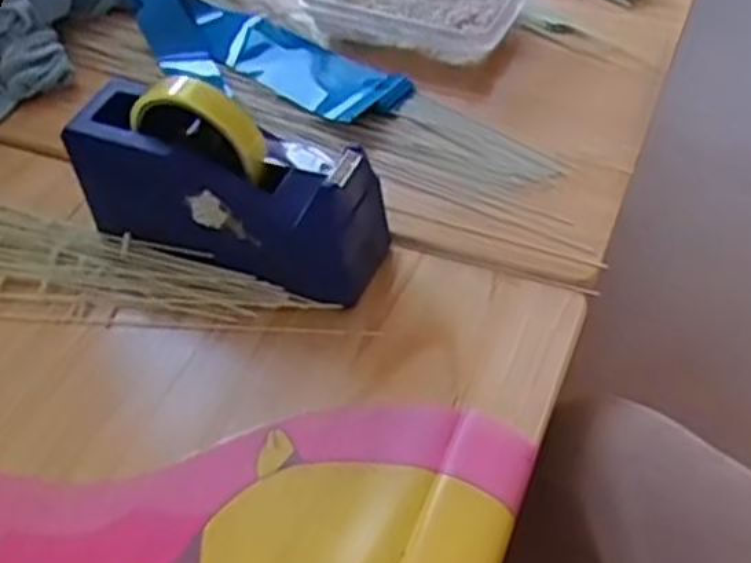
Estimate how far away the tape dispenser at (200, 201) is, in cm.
57.5
